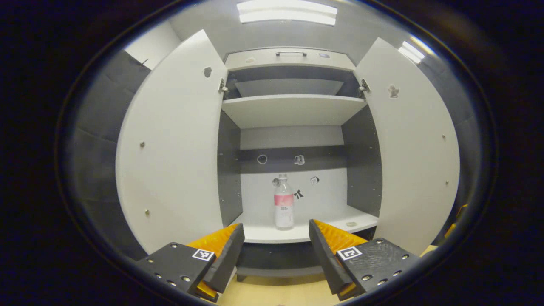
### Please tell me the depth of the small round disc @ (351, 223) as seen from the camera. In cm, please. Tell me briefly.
The small round disc @ (351, 223) has a depth from the camera of 30.4 centimeters.

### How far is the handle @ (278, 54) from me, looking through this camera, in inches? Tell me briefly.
The distance between the lens and the handle @ (278, 54) is 14.7 inches.

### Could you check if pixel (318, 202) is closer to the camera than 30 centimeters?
No

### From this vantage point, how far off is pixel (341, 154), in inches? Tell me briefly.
Pixel (341, 154) is at a depth of 21.7 inches.

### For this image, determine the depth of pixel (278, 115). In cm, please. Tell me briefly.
In this image, the depth of pixel (278, 115) is roughly 48.6 centimeters.

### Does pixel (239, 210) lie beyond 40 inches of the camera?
No

